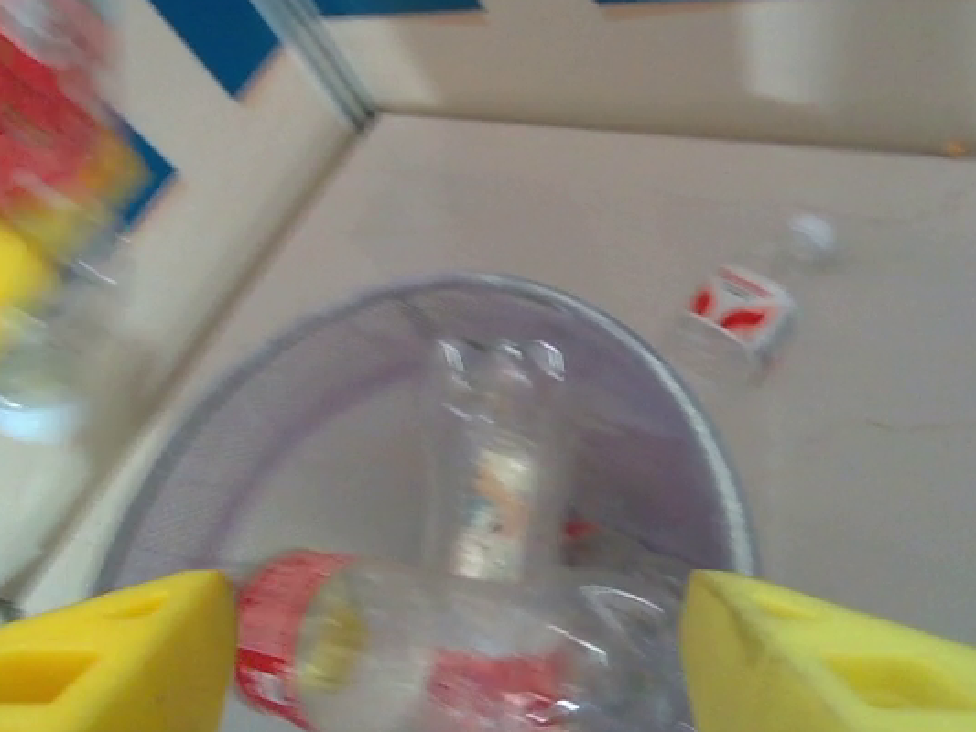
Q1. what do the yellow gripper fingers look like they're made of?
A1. plastic

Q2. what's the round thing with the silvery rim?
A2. a mesh bin or basket

Q3. What forward distance along the gripper's axis separates the fingertips from the spot near [742, 308]?
A3. 37.5 cm

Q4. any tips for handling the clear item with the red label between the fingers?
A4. grip gently, it may crush

Q5. does the gripper need to shift right to line up with the spot near [742, 308]
A5. yes

